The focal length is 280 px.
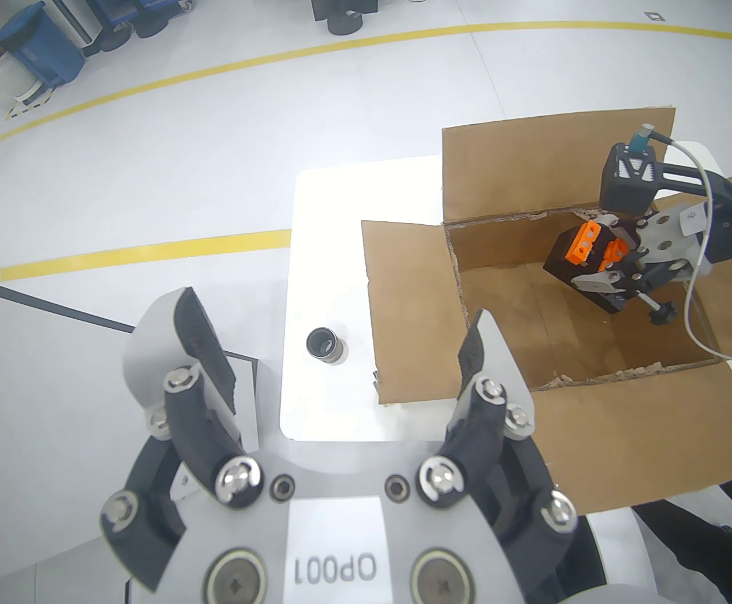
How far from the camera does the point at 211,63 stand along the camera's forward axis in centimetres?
191.4

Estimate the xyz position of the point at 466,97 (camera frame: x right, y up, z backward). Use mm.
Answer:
(682, 1139, -1501)

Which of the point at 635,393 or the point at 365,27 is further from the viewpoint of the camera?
the point at 365,27

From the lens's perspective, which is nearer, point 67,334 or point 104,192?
point 67,334

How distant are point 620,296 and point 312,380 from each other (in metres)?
0.452

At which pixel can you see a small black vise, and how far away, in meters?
[564, 266], 0.323 meters

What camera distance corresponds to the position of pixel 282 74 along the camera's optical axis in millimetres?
1764

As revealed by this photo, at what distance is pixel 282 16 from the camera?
79.38 inches

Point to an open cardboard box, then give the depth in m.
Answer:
[401,297], 0.328 m

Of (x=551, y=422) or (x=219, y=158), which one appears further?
(x=219, y=158)

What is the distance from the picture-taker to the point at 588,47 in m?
1.531

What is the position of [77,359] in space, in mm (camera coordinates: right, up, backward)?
(-435, -100, -415)

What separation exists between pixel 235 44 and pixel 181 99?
65.1cm

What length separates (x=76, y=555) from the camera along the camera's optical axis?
0.338 meters

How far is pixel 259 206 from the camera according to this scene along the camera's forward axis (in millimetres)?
1407

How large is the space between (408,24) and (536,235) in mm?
2276

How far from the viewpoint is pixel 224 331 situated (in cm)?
120.2

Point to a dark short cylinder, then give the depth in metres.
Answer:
[325,345], 0.444 metres

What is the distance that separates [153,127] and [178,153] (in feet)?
1.253

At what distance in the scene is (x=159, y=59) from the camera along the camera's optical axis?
205.4cm
